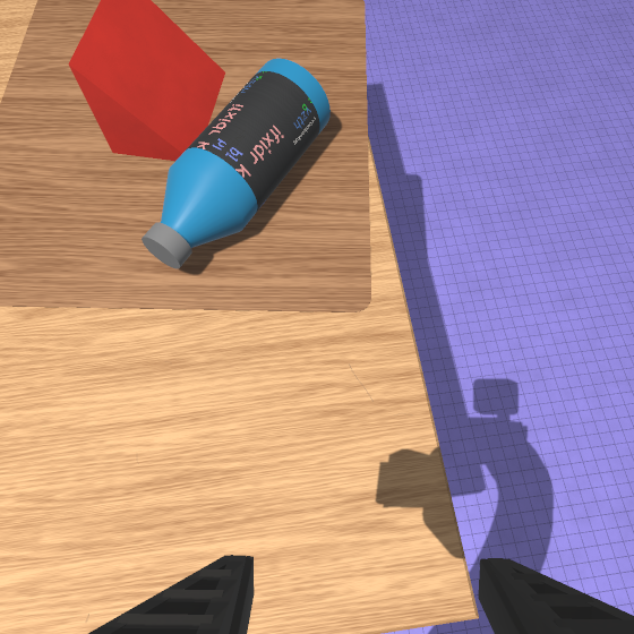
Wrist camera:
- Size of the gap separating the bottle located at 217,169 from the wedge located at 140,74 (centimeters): 2.5
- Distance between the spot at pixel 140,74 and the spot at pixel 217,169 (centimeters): 11.8
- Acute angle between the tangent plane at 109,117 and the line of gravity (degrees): 0
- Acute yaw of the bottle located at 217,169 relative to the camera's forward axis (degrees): 32
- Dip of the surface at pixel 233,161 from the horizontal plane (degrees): 26
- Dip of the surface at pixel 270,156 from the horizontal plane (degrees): 57
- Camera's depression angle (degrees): 65
